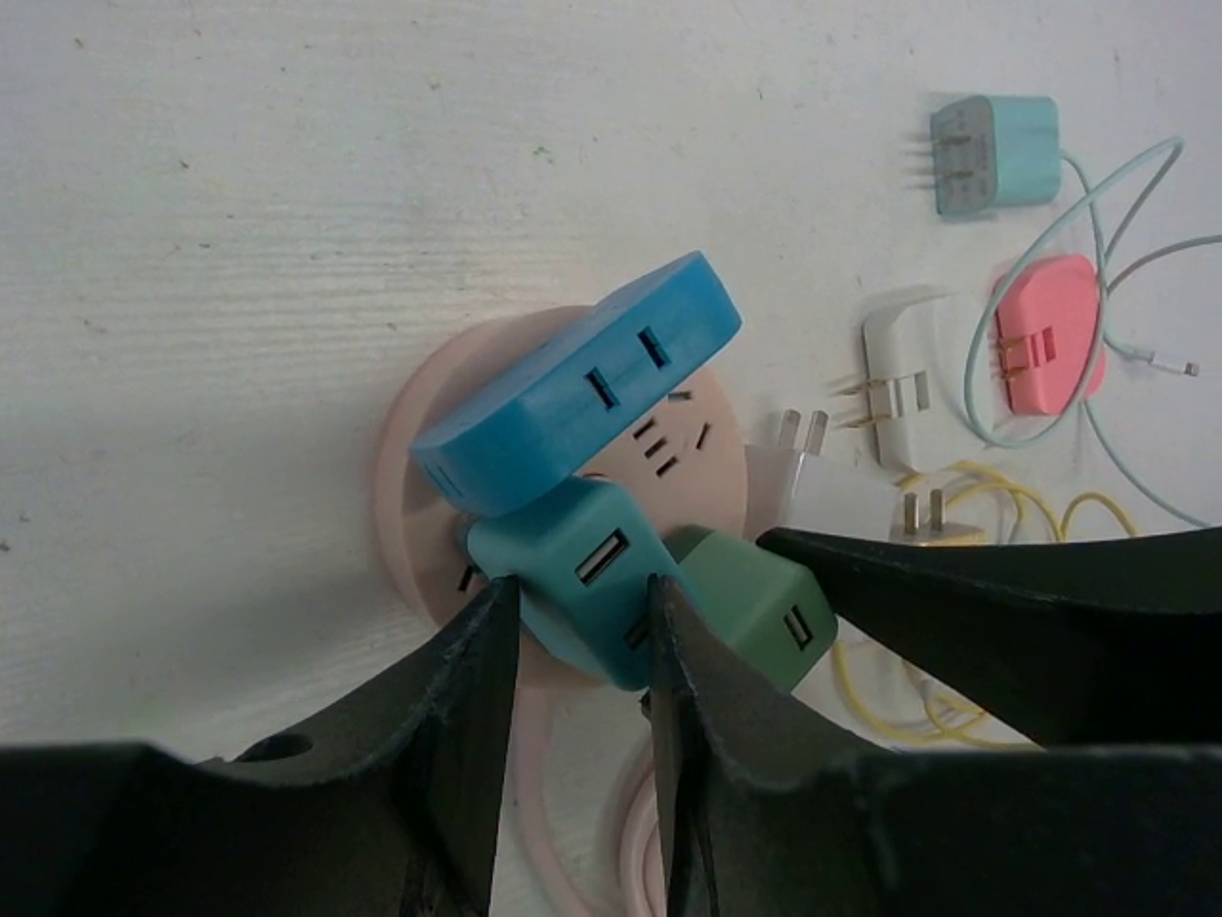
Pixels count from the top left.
the teal plug at 995,142 grasp width (centimetres):
5
real distance the teal plug at 995,142 to the round pink socket at 690,478 (centimetres):
18
nearer the camera, the round pink socket at 690,478 or the teal plug at 995,142:
round pink socket
